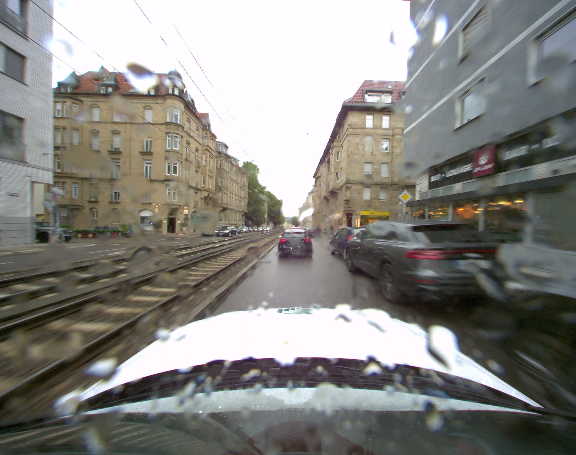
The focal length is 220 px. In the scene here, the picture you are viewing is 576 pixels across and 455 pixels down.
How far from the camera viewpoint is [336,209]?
116 feet

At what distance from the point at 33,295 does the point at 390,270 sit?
7.31 metres

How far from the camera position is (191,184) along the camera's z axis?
3356 cm

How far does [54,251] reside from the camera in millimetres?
11862

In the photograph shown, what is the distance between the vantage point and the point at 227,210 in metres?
52.1

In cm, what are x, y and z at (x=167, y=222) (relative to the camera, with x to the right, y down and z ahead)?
(-1804, -60, 3127)

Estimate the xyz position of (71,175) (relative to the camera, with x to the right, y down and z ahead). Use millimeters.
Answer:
(-28913, -6527, 28282)

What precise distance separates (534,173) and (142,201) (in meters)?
35.7

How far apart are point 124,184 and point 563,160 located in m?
37.9

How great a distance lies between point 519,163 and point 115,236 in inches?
1312

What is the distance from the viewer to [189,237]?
29.0 meters

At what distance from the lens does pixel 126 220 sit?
2908 cm

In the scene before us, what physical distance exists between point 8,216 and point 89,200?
67.1 ft

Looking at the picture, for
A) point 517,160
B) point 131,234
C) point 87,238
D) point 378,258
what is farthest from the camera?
point 131,234

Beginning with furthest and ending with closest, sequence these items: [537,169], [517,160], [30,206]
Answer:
[30,206] → [517,160] → [537,169]

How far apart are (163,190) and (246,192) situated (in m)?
39.5

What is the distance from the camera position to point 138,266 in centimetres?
749

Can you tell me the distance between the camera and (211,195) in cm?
3931

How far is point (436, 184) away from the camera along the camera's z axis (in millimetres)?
10594

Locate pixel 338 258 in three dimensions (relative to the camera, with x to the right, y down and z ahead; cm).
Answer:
(215, 150, 1007)

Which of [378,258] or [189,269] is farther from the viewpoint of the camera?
[189,269]

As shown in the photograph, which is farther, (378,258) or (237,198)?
(237,198)

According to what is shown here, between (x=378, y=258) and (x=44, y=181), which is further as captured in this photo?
(x=44, y=181)
